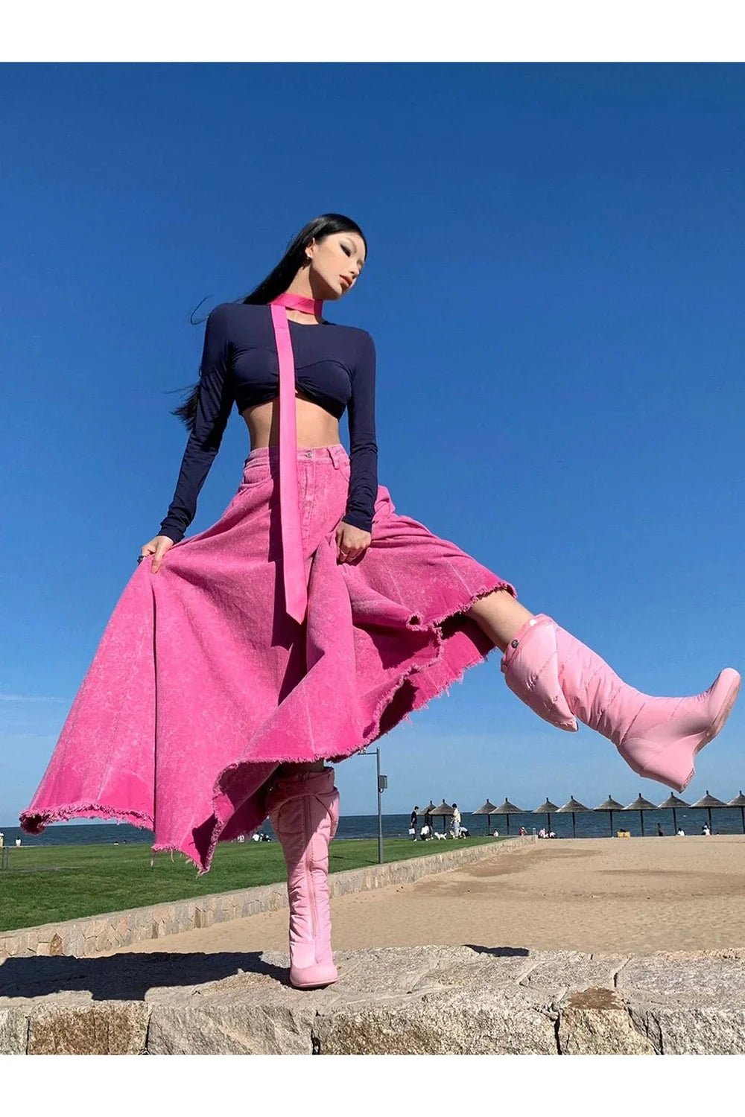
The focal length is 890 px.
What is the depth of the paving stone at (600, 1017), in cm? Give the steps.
Edge pixels: (558, 1047), (654, 1047)
True size ~ 30.4 cm
Size in pixels = 654 - 558 = 96 px
Distance from the camera = focal length * true size / size in pixels = 890 * 30.4 / 96 = 281.8 cm
